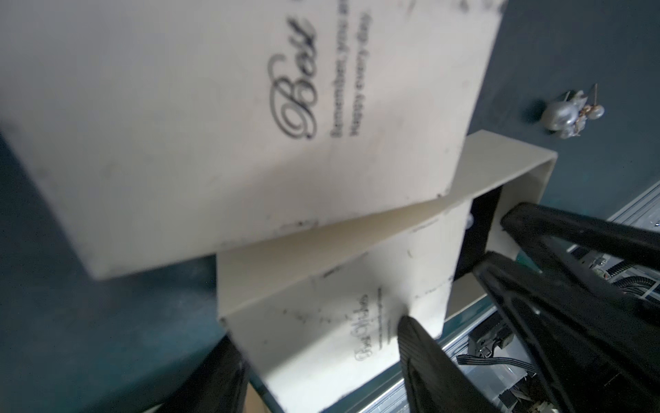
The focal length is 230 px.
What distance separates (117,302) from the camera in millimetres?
84

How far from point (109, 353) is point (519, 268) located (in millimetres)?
186

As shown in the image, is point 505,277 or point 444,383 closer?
point 444,383

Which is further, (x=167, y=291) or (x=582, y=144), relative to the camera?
(x=582, y=144)

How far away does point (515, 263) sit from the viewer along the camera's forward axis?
11.7 cm

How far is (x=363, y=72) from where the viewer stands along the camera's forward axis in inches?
1.69

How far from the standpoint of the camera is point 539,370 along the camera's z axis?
10.8 cm

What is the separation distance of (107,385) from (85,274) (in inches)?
2.34

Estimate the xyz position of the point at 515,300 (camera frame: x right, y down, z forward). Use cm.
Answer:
(9.6, 4.7, 11.8)

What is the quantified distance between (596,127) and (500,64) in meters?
0.115

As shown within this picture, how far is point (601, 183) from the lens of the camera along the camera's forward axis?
7.86 inches

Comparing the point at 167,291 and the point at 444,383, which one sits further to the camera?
the point at 167,291

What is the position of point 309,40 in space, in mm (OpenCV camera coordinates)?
(-3, -25, 38)

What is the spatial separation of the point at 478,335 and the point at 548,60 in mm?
252

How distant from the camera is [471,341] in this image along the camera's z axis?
254 millimetres

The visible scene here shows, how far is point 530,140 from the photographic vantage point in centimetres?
13.0

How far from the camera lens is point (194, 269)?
0.297 ft
